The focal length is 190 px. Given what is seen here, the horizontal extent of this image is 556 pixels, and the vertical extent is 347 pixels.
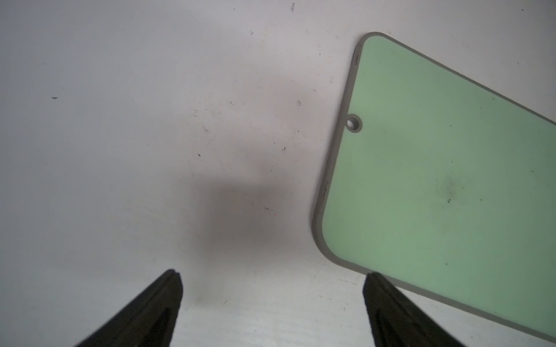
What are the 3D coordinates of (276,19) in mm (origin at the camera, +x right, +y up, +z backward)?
(1, 150, -205)

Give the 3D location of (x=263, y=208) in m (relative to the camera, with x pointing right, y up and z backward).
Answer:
(-0.010, -0.030, -0.161)

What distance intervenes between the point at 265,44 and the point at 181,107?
103 mm

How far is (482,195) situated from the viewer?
0.202 m

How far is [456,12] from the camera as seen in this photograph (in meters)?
0.266

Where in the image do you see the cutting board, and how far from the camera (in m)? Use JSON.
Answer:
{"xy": [436, 150], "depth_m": 0.202}

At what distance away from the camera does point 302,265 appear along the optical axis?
0.516ft

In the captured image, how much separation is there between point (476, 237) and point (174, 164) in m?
0.286

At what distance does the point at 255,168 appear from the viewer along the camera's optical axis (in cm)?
16.7

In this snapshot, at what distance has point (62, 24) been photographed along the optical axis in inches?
6.38

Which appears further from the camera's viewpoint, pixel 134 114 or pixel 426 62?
pixel 426 62

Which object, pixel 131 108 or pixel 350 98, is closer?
pixel 131 108

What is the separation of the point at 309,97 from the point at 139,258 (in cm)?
18.8

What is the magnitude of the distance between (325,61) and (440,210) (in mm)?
180

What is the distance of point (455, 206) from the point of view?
192mm

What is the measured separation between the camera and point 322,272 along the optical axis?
15.9 centimetres

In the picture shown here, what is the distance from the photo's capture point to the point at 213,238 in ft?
0.490
